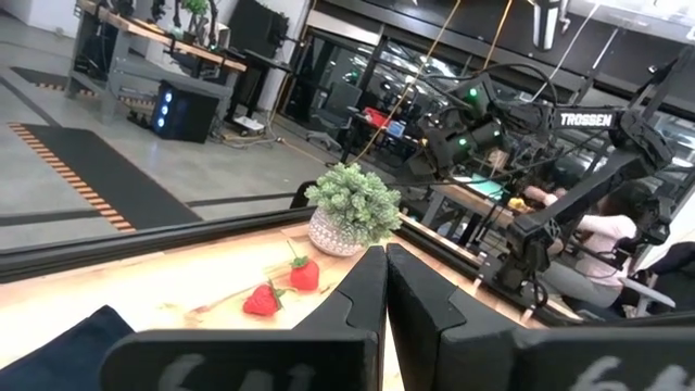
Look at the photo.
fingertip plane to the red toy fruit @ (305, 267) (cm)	29.0
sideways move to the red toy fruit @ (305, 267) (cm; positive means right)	-6.8
